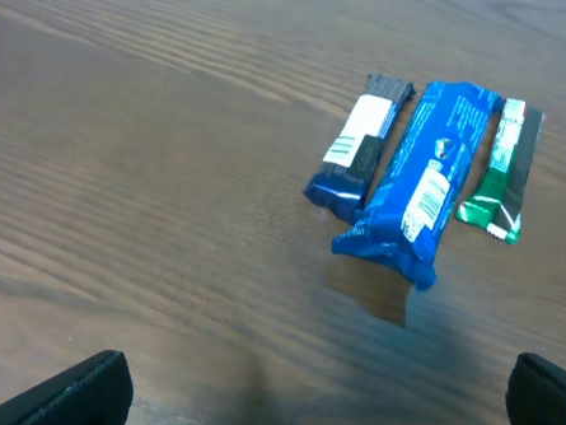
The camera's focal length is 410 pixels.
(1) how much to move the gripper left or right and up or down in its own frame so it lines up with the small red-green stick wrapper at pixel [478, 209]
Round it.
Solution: 0.10 m to the right; 0.03 m down
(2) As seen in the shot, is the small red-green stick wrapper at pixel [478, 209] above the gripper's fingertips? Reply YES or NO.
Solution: YES
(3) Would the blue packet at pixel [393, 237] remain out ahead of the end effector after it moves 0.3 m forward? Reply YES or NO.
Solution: NO
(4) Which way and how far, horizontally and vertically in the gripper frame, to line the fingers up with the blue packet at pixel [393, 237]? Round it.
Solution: 0.04 m to the right; 0.02 m down
